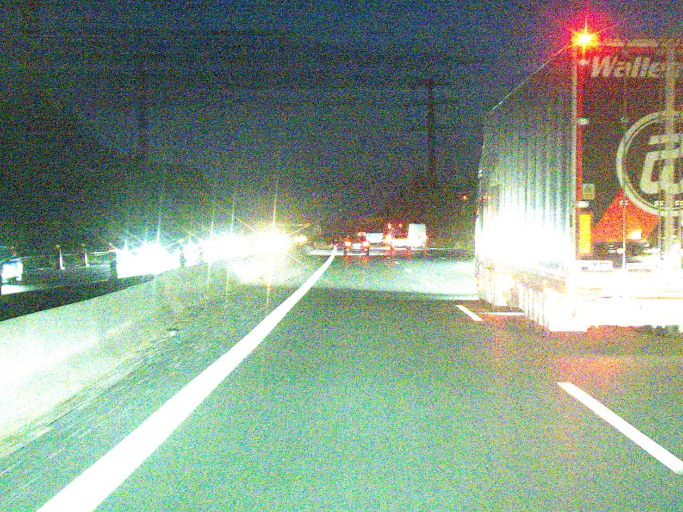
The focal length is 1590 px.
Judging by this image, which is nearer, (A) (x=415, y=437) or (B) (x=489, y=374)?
(A) (x=415, y=437)

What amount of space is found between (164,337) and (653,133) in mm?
8004

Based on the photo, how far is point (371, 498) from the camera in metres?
9.27

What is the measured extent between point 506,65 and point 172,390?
20.7 feet

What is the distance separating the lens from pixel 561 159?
22.6 metres

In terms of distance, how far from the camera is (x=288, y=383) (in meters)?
16.5

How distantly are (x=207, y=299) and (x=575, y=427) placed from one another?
2267 cm

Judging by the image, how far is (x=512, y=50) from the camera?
19.0 metres

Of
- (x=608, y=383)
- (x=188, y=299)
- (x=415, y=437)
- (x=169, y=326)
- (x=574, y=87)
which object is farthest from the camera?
(x=188, y=299)

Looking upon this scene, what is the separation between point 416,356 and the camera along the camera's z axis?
805 inches

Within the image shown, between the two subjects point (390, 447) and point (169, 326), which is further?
point (169, 326)

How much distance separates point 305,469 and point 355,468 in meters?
0.33

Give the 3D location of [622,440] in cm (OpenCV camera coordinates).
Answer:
(213, 139, 1198)

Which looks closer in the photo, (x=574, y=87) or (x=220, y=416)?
(x=220, y=416)

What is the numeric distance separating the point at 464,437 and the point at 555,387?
403 cm

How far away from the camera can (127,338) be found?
64.4 ft

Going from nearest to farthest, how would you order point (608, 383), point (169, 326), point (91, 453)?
point (91, 453)
point (608, 383)
point (169, 326)

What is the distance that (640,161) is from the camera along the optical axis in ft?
62.3

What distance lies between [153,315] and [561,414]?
10.5 metres

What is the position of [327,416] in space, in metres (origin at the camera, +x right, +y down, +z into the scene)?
(-0.12, 1.37, 13.61)

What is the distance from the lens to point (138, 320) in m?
21.1

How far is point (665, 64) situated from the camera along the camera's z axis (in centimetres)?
1892

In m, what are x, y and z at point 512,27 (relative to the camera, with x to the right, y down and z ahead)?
(2.06, -2.75, 19.09)
